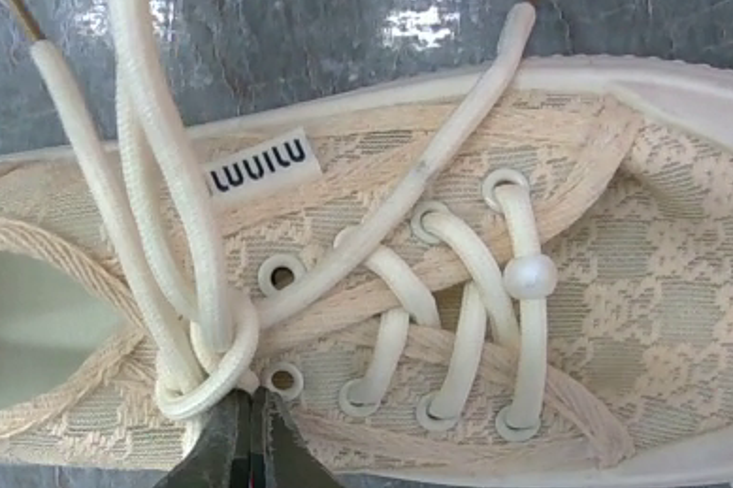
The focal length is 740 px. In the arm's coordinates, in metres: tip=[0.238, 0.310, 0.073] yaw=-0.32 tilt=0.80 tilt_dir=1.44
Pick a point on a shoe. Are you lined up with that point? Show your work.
Shoe: at (573, 274)
Spot straight below the gripper: (294, 369)
Gap right in the picture ~ 0.065 m
Gap up in the picture ~ 0.029 m
Picture right, in the arm's axes = (cos(yaw), sin(yaw)) = (cos(-0.32), sin(-0.32)) = (0.949, -0.315)
Picture up, in the arm's axes = (-sin(yaw), cos(yaw)) = (0.315, 0.949)
Move = gap right * picture right + gap up * picture up = 0.065 * (0.949, -0.315) + 0.029 * (0.315, 0.949) = (0.071, 0.007) m
Target = tip + move = (0.238, 0.310) + (0.071, 0.007) = (0.309, 0.317) m
Length of the move = sqrt(0.071**2 + 0.007**2) = 0.071 m
Lined up (within 0.02 m)? 0.071 >= 0.02, so no
